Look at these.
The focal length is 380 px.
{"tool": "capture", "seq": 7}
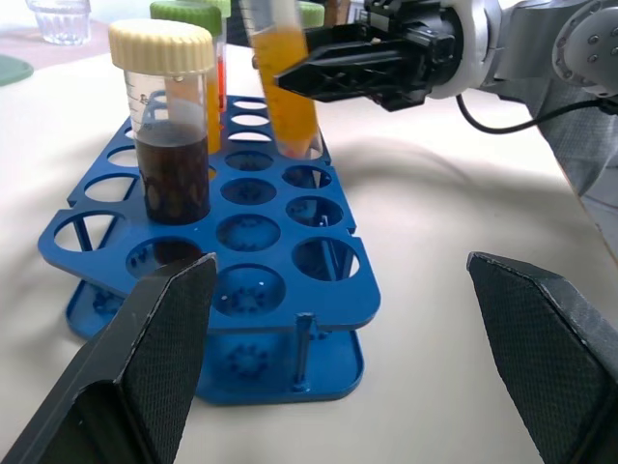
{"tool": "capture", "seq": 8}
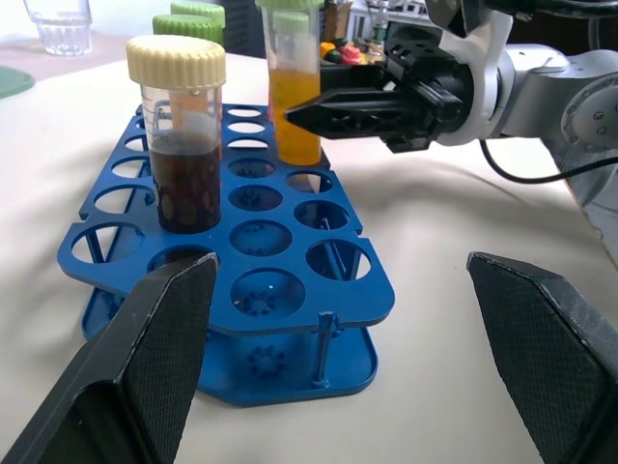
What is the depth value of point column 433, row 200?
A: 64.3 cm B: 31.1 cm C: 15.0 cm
B
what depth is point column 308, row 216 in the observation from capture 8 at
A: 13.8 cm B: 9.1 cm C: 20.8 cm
C
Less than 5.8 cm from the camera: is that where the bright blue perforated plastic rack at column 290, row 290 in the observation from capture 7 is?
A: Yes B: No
B
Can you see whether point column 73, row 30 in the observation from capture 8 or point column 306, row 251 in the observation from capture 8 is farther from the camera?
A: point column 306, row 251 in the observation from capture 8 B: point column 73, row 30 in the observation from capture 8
B
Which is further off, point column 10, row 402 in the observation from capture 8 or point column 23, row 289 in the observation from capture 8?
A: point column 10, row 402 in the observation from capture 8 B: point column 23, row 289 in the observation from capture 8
B
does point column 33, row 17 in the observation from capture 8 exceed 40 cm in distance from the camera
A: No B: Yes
B
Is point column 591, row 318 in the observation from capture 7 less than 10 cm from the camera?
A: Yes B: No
A
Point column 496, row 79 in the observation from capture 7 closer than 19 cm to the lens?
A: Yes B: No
B
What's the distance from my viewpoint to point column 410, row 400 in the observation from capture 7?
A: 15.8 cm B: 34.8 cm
A
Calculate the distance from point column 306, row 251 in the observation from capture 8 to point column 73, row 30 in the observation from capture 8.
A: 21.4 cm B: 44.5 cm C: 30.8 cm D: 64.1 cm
D
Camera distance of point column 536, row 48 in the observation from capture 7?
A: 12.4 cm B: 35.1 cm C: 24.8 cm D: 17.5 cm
C
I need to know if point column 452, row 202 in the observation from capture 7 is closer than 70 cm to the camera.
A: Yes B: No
A
